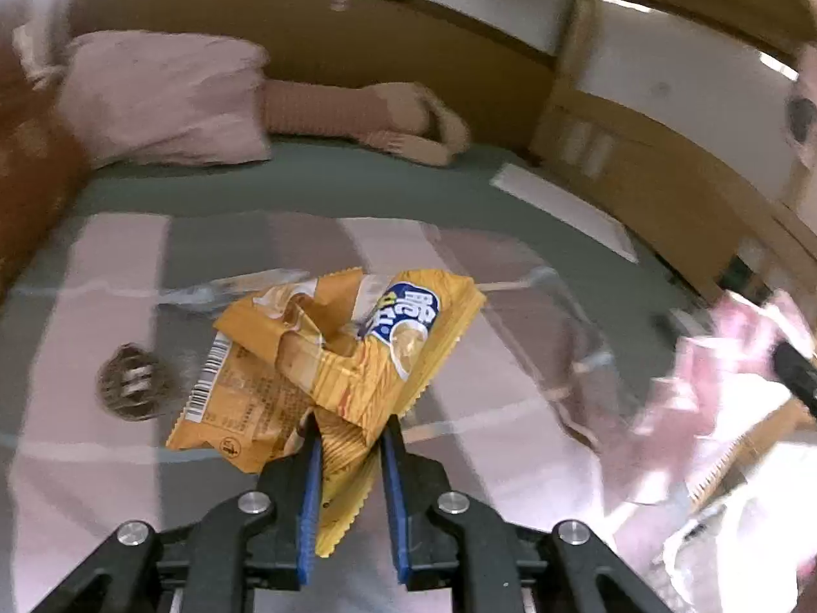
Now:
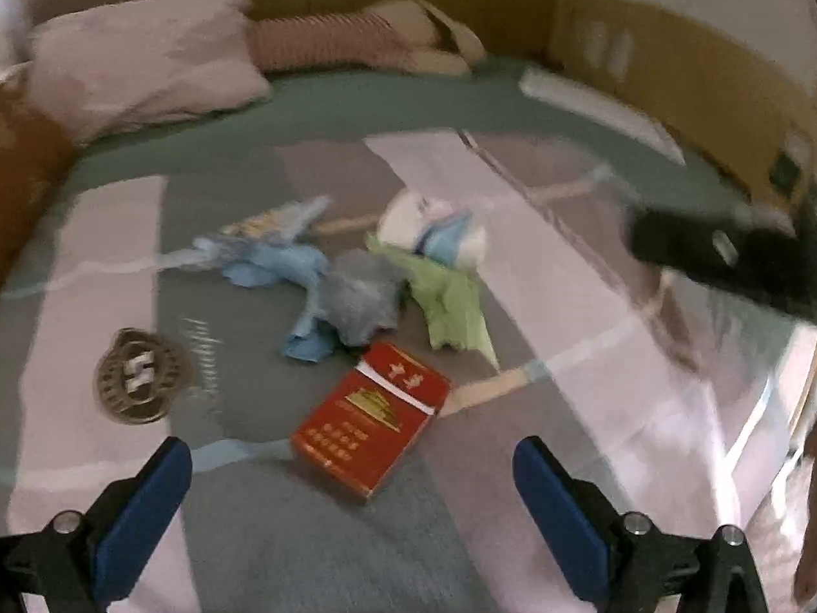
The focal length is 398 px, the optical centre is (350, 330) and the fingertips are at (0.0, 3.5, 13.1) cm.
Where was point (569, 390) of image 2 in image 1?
[469, 446]
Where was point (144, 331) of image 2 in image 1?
[142, 349]
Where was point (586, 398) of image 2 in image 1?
[482, 454]
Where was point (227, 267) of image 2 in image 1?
[215, 313]
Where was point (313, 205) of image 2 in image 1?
[290, 274]
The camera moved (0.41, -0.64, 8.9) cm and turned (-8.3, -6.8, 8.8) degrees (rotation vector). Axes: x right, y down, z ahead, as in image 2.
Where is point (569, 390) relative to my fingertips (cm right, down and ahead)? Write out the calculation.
In image 1: (469, 446)
Lens distortion: too large to triangulate
Depth by eye: about 26.2 cm
Right of the camera: about 16.4 cm
Down from the camera: about 4.5 cm
From the fingertips = (right, down, depth) - fingertips = (16.4, 4.5, 26.2) - (0.0, 3.5, 13.1) = (16.4, 1.0, 13.1) cm
Would the fingertips close on that exact spot? no
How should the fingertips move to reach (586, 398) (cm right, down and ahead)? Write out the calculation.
In image 1: (482, 454)
Lens distortion: too large to triangulate
Depth by eye: about 25.8 cm
Right of the camera: about 17.7 cm
Down from the camera: about 5.1 cm
From the fingertips = (right, down, depth) - fingertips = (17.7, 5.1, 25.8) - (0.0, 3.5, 13.1) = (17.7, 1.6, 12.7) cm
Would the fingertips close on that exact spot? no
